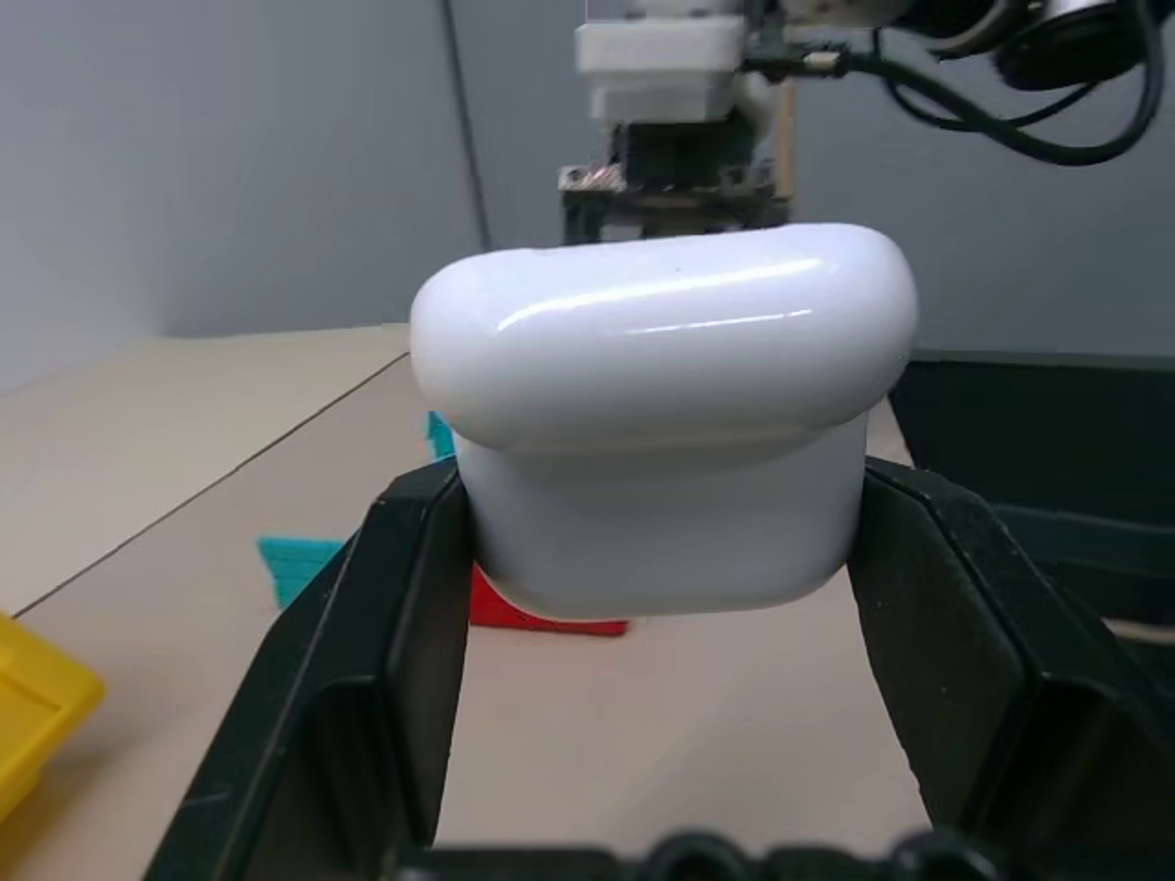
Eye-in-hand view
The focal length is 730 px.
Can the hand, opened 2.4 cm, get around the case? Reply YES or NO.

NO.

